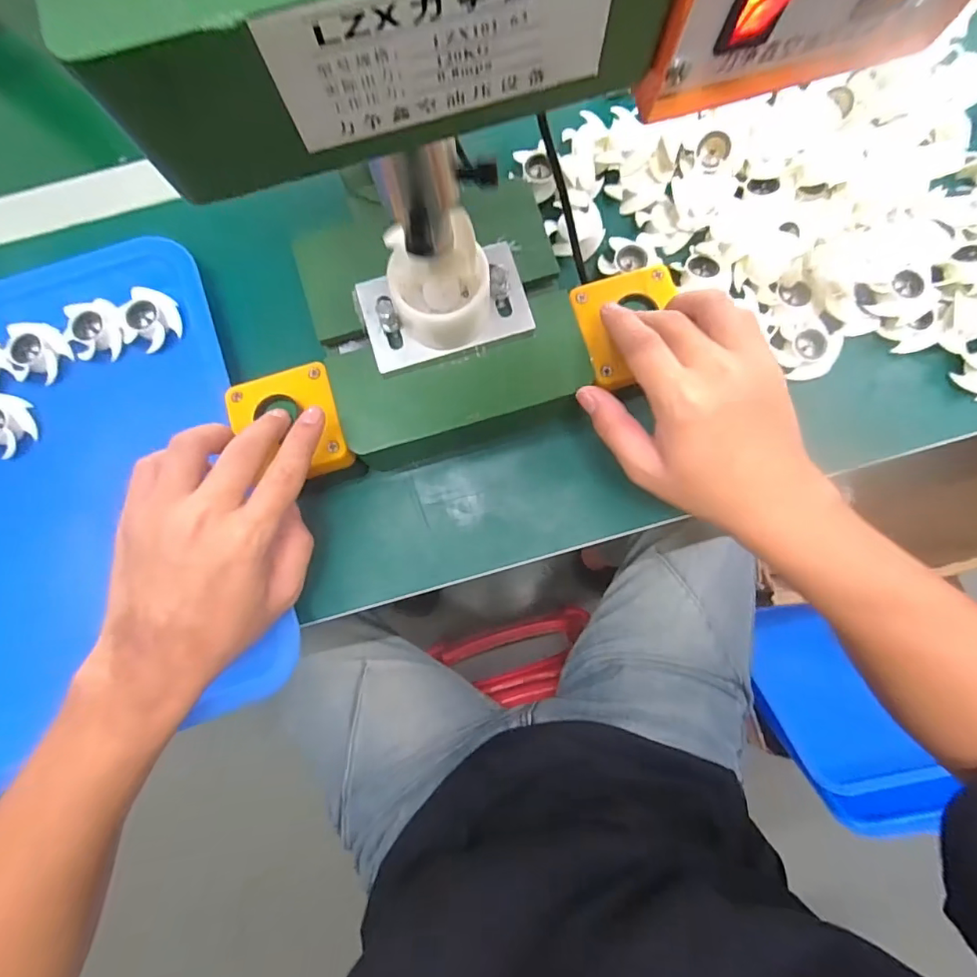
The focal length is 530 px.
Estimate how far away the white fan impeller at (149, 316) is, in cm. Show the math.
Edge pixels: (150, 288), (150, 354)
Actual span ≈ 4.8 cm
Apparent span = 354 − 288 = 66 px
Depth = focal length × actual span ÷ apparent span = 530 × 4.8 ÷ 66 = 38.5 cm
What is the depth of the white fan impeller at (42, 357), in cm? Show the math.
Edge pixels: (0, 354), (74, 354)
Actual span ≈ 5.5 cm
Apparent span = 74 − 0 = 74 px
Depth = focal length × actual span ÷ apparent span = 530 × 5.5 ÷ 74 = 39.4 cm
